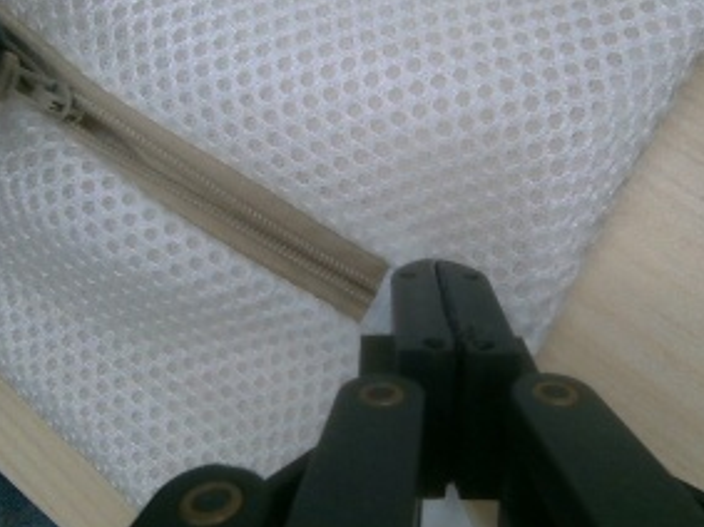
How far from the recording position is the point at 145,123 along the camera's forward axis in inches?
4.81

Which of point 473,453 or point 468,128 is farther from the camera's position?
point 468,128

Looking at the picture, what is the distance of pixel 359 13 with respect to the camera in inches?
4.51

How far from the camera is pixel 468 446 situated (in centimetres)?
6.9

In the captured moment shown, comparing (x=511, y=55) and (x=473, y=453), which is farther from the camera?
(x=511, y=55)

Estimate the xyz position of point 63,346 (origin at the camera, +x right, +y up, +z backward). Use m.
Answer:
(-0.064, -0.019, -0.125)

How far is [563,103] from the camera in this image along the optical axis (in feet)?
0.34

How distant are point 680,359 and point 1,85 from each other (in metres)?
0.14

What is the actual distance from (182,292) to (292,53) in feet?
0.18

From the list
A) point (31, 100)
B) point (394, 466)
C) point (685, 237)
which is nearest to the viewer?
point (394, 466)

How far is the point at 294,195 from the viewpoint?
11.5 cm

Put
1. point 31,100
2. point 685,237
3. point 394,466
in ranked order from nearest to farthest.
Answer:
point 394,466 → point 685,237 → point 31,100

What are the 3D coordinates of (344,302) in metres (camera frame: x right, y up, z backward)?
(-0.001, -0.008, -0.111)

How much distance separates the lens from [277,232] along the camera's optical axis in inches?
4.51

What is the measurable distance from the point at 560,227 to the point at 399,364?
0.169 ft

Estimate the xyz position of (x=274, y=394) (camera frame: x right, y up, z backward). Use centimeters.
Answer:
(-1.6, -2.7, -11.3)

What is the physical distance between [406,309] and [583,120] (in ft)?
0.18

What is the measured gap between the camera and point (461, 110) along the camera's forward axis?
0.350 feet

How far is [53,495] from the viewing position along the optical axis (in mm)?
130

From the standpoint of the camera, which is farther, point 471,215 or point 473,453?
point 471,215

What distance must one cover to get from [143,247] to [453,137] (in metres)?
0.07

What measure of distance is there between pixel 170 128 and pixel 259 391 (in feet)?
0.20

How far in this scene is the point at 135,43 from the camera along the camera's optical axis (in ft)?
0.40
